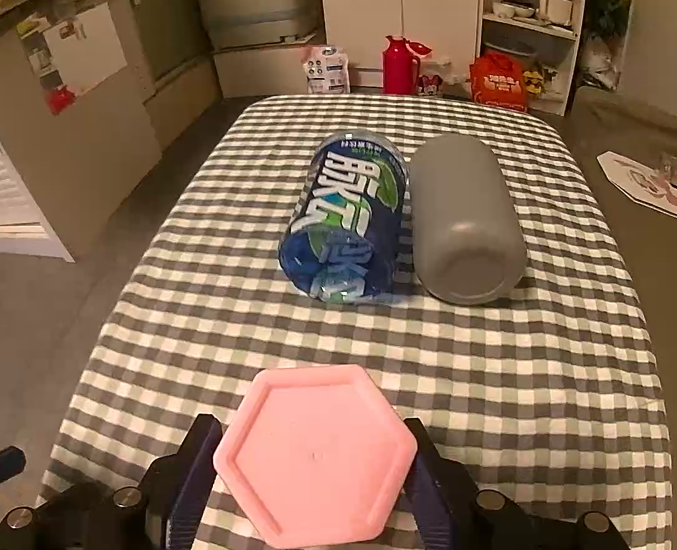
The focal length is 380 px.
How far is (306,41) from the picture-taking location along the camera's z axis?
1.581 metres

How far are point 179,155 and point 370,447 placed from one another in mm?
1602

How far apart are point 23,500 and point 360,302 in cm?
95.4

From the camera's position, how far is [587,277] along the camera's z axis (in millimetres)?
252

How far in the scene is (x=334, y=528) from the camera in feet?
0.246

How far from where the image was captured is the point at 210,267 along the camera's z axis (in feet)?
0.897

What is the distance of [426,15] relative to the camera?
141.6 centimetres

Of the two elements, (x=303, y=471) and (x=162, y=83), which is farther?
(x=162, y=83)

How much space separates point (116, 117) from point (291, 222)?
4.371 feet

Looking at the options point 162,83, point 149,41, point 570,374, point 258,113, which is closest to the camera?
point 570,374

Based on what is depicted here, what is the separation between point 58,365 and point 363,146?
3.255ft

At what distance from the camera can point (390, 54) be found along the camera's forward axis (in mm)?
1308

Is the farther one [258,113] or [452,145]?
[258,113]

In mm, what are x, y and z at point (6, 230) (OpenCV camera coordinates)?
(-1287, -229, 1086)

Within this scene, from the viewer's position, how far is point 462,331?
0.227m

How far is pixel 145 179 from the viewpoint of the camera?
4.412 ft

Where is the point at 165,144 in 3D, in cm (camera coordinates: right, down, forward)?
(-73.8, -59.3, 150.0)

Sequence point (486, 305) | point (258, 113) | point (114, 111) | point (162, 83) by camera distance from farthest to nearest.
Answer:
point (162, 83) → point (114, 111) → point (258, 113) → point (486, 305)

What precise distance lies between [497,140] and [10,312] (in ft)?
4.633

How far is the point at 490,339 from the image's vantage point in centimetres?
22.2

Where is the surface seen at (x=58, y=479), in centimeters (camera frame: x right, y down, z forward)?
(-17.4, 12.2, 16.6)

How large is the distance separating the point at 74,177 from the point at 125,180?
0.257 m

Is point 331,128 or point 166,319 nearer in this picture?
point 166,319
